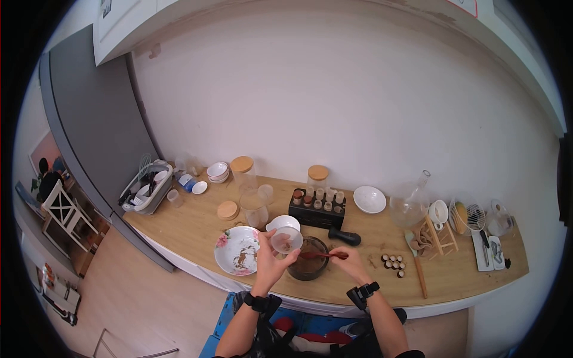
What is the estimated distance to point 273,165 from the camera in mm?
858

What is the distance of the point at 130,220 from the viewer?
28.07 inches

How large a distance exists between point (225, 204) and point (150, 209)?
0.43 meters

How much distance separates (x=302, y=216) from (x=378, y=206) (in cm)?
33.2

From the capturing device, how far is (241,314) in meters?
0.31

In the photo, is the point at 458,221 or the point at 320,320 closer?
the point at 458,221

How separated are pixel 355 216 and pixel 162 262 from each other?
4.696 ft

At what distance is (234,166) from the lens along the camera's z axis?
2.446ft

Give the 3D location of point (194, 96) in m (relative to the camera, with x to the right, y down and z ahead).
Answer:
(-0.462, -0.397, 0.715)

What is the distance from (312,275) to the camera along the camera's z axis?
50.7cm

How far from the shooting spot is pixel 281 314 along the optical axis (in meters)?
0.93

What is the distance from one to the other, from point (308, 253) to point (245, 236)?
10.17 inches

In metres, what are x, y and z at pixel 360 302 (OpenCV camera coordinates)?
(0.179, 0.322, 0.379)

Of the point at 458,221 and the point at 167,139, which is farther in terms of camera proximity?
the point at 167,139

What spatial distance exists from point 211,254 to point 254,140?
0.53 metres

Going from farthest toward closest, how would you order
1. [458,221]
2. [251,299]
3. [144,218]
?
[144,218], [458,221], [251,299]

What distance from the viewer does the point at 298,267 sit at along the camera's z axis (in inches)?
20.09

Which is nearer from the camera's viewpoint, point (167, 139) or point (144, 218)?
point (144, 218)

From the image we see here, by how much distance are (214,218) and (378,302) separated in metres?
0.69

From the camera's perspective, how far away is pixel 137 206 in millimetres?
629

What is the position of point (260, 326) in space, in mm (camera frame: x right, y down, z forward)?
(-113, 518, 488)

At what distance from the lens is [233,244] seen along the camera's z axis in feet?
2.12

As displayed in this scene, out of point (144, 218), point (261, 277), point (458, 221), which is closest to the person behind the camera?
point (261, 277)
